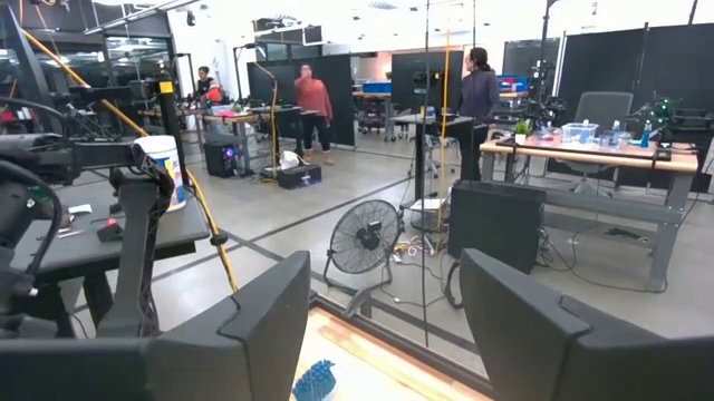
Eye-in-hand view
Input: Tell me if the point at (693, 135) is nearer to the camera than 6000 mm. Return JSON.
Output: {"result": true}
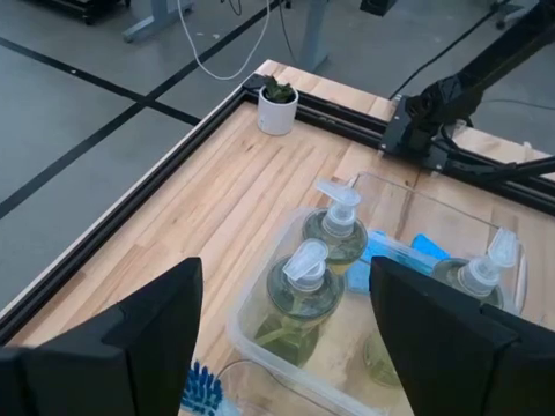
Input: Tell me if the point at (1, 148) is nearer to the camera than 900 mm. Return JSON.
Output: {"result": false}
